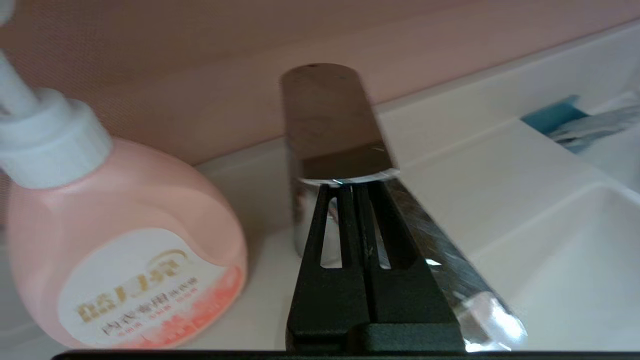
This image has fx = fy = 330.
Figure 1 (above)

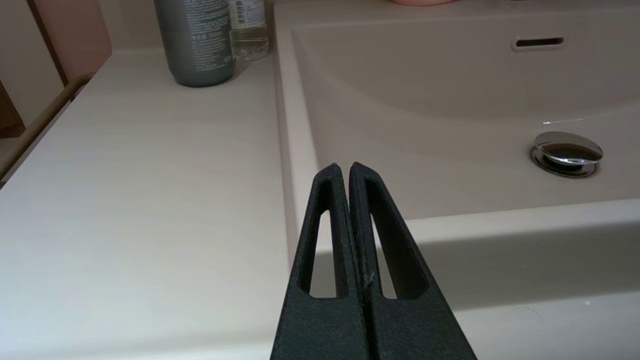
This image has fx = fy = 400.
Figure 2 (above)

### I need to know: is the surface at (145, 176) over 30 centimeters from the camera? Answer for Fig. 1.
No.

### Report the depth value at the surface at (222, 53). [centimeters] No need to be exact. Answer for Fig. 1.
20 centimeters.

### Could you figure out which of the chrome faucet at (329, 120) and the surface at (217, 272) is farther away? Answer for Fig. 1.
The surface at (217, 272).

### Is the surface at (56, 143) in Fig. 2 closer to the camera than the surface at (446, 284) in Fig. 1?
No.

